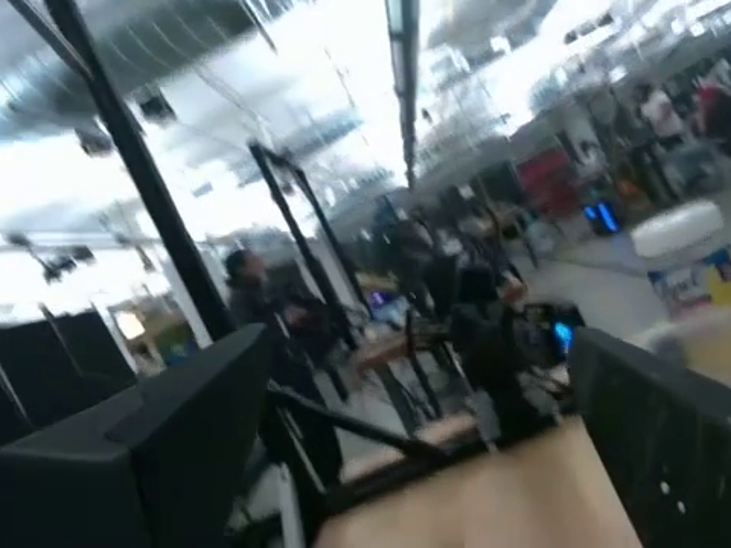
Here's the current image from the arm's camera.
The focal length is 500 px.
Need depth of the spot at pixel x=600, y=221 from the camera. ~433.3 cm
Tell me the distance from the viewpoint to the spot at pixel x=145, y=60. ~242.3 cm
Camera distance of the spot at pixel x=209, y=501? ~7.7 cm
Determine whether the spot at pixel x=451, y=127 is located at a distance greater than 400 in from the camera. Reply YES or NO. NO
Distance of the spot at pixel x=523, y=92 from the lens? ~437.7 cm
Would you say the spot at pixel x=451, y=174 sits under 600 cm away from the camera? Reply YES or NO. YES
